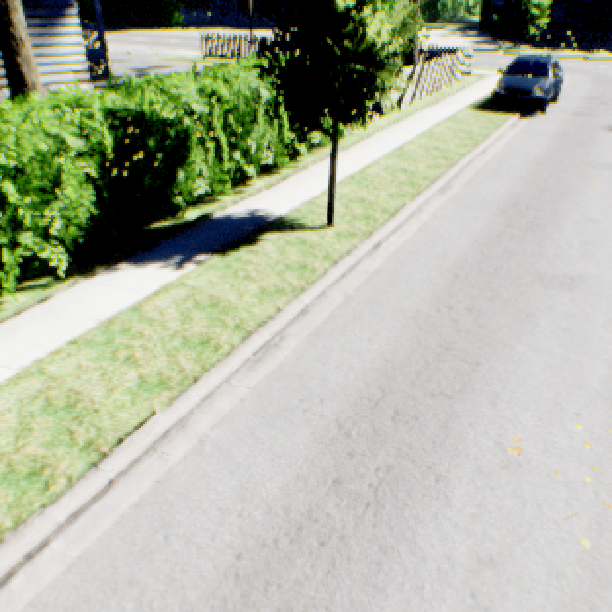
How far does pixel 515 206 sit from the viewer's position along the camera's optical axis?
42.9ft

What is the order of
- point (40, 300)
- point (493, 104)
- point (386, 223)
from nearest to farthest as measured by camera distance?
point (40, 300), point (386, 223), point (493, 104)

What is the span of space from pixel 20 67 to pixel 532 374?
1382cm

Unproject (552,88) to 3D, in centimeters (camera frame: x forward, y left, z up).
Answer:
(2258, -870, 743)

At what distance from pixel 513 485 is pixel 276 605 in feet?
7.97

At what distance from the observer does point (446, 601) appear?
14.1ft

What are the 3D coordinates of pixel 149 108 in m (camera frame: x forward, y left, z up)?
(11.21, 2.55, 3.18)

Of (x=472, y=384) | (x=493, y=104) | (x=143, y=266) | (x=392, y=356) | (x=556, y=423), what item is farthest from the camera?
(x=493, y=104)

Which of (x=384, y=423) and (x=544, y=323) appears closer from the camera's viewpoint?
(x=384, y=423)

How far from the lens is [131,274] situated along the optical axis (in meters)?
9.77

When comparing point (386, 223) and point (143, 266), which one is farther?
point (386, 223)

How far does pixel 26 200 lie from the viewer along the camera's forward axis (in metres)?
9.36

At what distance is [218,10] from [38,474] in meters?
66.0

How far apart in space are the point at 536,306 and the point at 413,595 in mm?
5516

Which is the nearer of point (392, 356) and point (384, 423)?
point (384, 423)

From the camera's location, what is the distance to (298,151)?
15903mm

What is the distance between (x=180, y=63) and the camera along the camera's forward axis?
36.0 metres

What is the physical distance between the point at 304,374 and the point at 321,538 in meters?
2.60

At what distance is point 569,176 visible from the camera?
596 inches

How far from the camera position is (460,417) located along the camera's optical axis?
6.41 metres

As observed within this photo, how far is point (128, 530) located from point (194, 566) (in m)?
0.73

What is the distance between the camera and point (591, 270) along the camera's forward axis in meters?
9.93

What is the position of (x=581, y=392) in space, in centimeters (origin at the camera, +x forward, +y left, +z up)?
(678, -312, -98)
